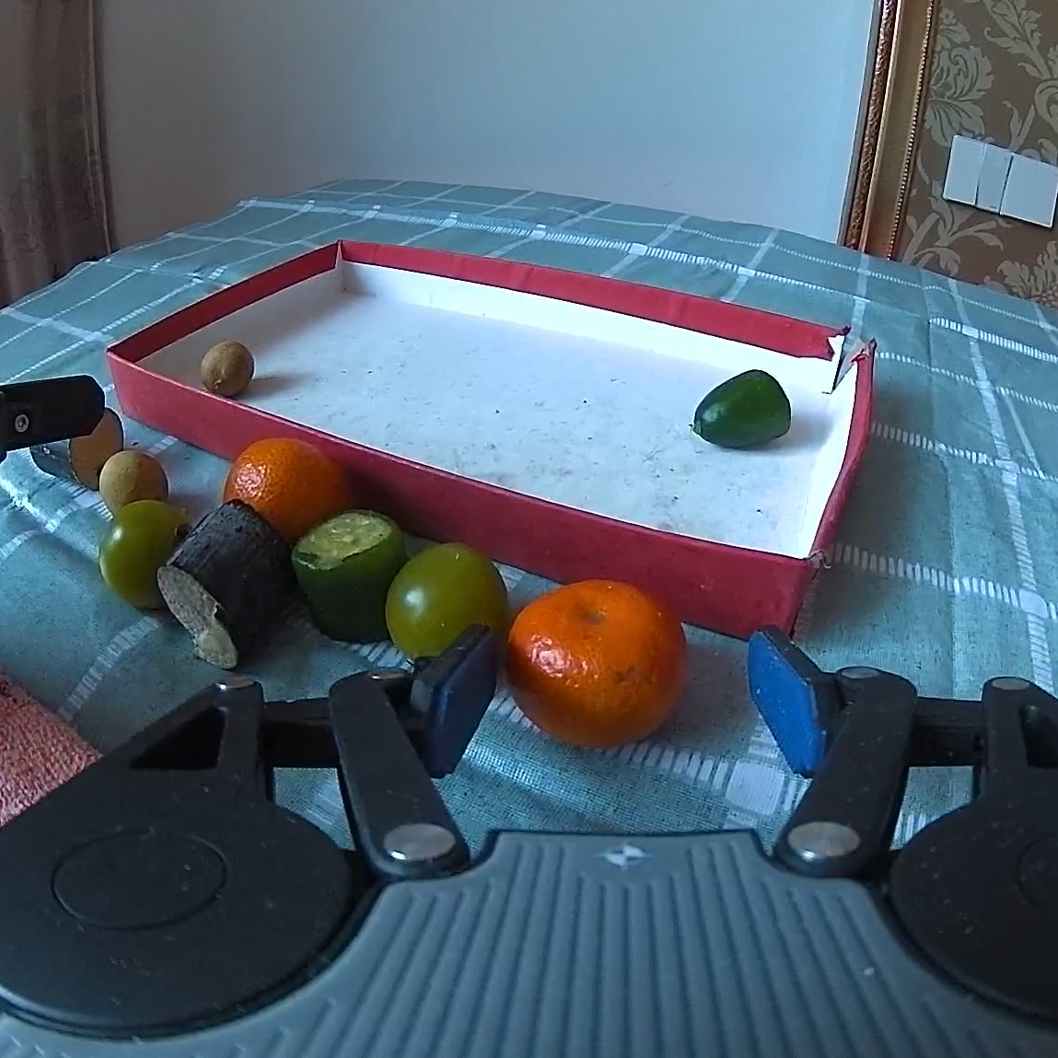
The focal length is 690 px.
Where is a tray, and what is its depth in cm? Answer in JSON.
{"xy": [509, 407], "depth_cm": 30.1}
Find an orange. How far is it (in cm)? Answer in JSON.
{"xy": [596, 656], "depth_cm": 15.3}
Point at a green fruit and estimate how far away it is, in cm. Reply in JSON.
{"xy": [447, 590], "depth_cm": 16.7}
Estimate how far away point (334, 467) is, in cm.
20.1
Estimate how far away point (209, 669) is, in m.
0.17
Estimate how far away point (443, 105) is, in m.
0.83
